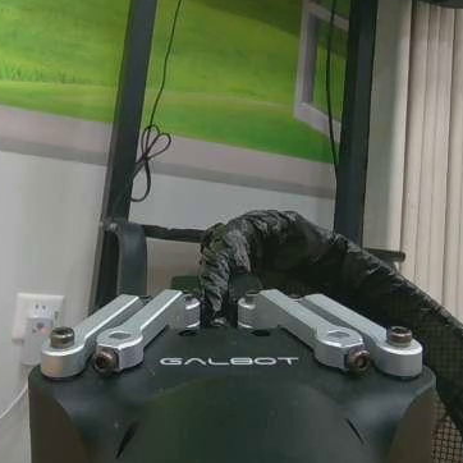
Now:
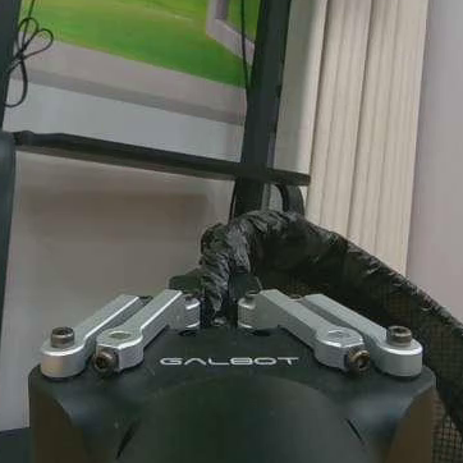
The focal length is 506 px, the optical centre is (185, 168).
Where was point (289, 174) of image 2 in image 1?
[384, 251]
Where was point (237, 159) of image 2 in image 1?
[328, 230]
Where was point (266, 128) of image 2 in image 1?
[357, 203]
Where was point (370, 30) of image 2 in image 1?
[452, 103]
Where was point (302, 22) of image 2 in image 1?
[385, 101]
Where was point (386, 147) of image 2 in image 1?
out of view
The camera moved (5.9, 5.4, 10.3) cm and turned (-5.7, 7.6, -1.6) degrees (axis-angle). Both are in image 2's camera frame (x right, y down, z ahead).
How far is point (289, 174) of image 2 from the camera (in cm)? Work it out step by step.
Match in image 1: (384, 251)
Lens distortion: small
With the camera's turn undone = (384, 251) rotated by (5.7, -7.6, 1.6) degrees = (307, 202)
Shift in y = 202 - 174 = 28 px
Pixels from centre = 202 - 168 = 34 px
Depth = (focal length * move down - pixels from centre * move ahead) / shift = (506 * 5.4 - 34 * 10.3) / 28 = (2732.4 - 350.2) / 28 = 2382.2 / 28 = 85.1 cm
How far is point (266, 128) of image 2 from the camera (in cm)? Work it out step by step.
Match in image 1: (357, 203)
Lens distortion: small
With the camera's turn undone = (357, 203) rotated by (5.7, -7.6, 1.6) degrees = (284, 156)
Shift in y = 156 - 128 = 28 px
Pixels from centre = 156 - 168 = -12 px
Depth = (focal length * move down - pixels from centre * move ahead) / shift = (506 * 5.4 - (-12) * 10.3) / 28 = (2732.4 - (-123.6)) / 28 = 2856 / 28 = 102.0 cm
